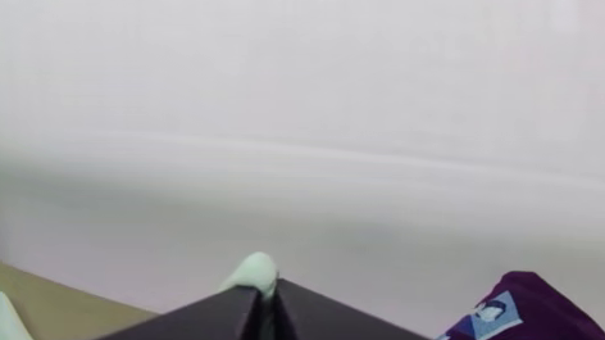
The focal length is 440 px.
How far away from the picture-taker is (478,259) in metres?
0.51

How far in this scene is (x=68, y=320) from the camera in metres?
0.49

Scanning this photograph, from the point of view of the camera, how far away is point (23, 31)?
49.8 cm

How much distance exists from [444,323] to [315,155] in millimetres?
286

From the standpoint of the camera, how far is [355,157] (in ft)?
1.60

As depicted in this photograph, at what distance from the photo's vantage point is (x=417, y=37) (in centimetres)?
42.6

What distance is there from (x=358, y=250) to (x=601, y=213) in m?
0.32

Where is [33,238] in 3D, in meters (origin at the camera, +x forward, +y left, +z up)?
(0.633, 0.447, -0.114)

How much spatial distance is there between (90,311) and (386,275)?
1.266 ft

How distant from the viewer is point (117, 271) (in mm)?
617

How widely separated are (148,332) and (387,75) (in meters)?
0.42

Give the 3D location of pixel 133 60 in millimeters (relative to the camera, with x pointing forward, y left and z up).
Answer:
(491, 200, 132)

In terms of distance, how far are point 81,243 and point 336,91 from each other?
44.9cm

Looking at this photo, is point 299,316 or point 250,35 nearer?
point 299,316

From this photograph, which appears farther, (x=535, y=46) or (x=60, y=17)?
(x=60, y=17)

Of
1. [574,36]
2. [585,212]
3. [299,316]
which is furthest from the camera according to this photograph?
[585,212]

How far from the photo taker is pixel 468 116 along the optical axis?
1.464ft

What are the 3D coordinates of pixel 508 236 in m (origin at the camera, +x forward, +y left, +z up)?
(0.488, -0.249, -0.079)

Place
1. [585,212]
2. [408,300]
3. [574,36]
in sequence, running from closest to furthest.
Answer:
[574,36]
[585,212]
[408,300]

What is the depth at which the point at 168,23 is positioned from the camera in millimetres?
466

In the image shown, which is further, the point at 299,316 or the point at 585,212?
the point at 585,212

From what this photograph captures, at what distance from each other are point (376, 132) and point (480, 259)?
20.7cm

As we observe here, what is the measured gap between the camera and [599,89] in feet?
1.32
